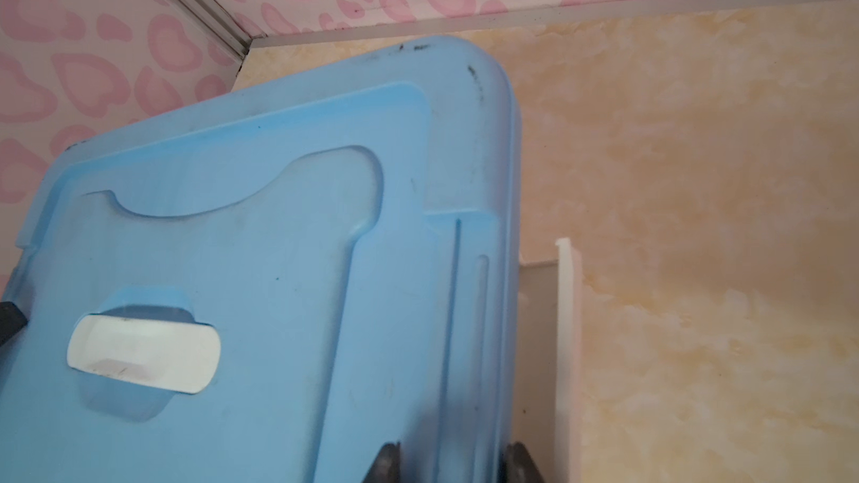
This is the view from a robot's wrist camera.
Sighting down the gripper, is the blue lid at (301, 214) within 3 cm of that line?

No

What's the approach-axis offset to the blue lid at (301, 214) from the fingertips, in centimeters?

~7.2 cm

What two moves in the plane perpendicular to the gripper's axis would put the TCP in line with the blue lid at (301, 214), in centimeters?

5.8 cm left and 3.9 cm up

